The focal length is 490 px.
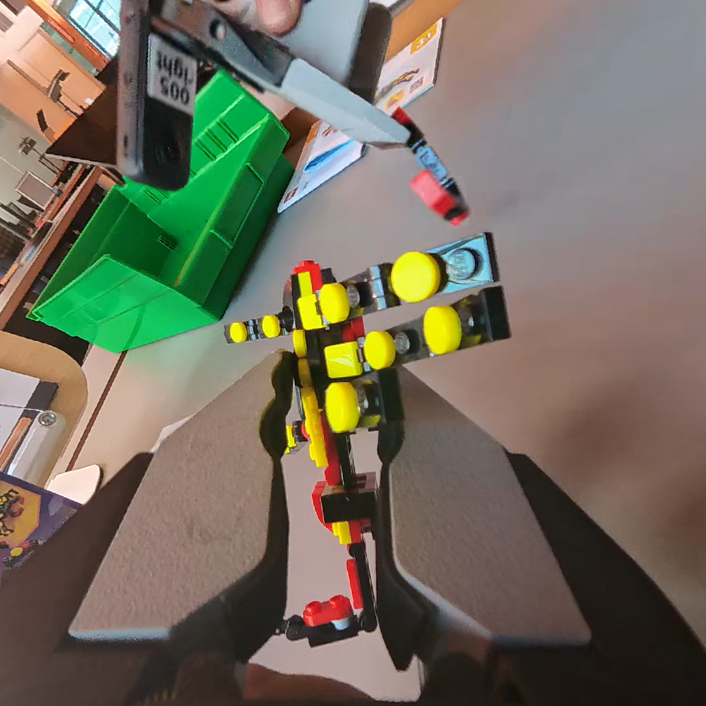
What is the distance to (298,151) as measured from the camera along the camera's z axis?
1.768 ft

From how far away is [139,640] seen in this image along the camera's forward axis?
0.058 m

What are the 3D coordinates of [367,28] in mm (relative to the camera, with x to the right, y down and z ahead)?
(6, -164, 271)

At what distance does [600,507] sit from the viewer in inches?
5.58

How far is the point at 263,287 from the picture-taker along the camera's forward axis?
15.79 inches

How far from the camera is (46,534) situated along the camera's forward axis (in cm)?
28.0

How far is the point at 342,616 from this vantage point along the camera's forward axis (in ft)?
0.373

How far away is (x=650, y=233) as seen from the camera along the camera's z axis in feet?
0.610

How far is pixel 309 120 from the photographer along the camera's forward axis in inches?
21.25

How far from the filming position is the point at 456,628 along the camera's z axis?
6.2cm
